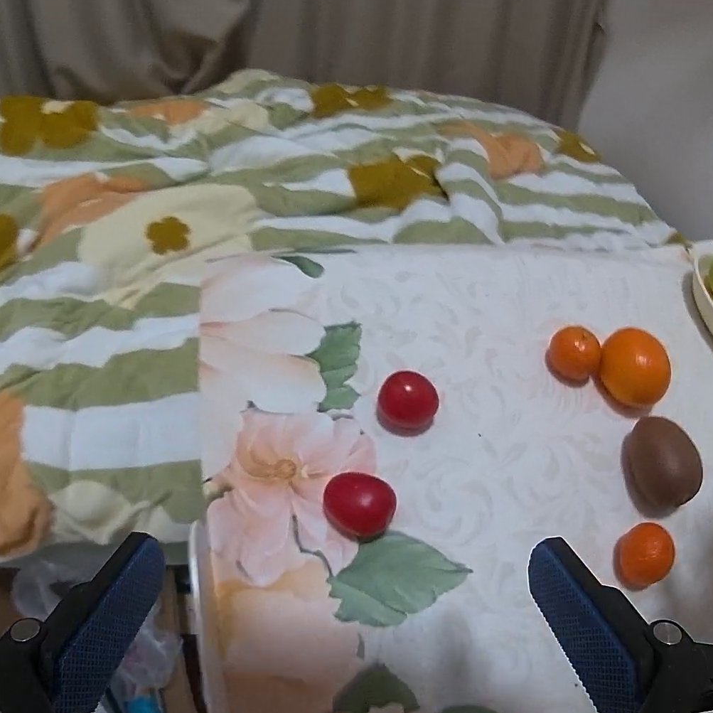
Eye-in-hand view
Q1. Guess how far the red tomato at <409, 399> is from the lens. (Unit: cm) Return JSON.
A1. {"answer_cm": 22.7}

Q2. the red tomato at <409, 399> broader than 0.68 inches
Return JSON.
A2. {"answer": true}

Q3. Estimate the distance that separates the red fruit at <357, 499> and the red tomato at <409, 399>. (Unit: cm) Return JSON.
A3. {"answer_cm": 6.1}

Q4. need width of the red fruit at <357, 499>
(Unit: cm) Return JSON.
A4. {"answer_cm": 3.4}

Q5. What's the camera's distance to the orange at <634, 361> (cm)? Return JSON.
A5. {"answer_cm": 24.1}

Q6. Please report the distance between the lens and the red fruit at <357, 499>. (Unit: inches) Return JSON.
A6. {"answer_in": 7.8}

